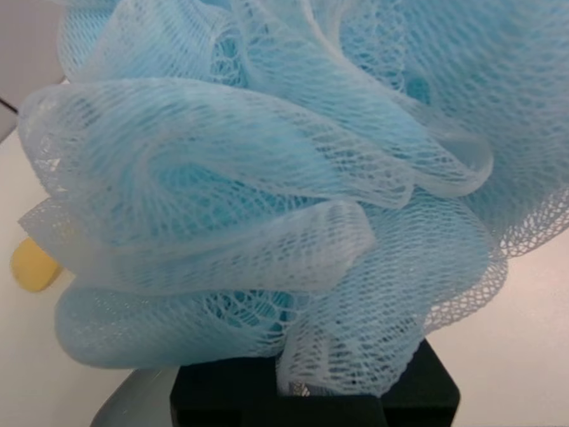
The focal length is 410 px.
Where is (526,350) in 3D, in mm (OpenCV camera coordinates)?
(169, 97, 300)

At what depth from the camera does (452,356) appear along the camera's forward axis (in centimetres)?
30.1

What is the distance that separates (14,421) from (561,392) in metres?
0.399

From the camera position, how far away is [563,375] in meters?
0.296

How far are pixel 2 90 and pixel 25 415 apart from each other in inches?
10.04

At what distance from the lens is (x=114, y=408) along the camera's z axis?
0.275 m

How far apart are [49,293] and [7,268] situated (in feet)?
0.147

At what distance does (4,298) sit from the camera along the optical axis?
0.318 m

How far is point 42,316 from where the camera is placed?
1.029 feet

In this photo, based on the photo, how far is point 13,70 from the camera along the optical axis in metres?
0.303

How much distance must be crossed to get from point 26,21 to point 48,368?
0.263 meters

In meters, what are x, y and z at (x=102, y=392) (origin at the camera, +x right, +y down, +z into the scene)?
(-0.138, 0.136, 0.300)

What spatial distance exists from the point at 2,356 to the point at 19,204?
0.409 ft

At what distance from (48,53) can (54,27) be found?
2.4cm

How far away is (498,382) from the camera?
0.296 m

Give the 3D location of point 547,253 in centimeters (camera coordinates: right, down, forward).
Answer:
(19.2, 2.9, 31.4)

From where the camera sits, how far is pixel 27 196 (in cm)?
33.6

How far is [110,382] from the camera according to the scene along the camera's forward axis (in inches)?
11.85
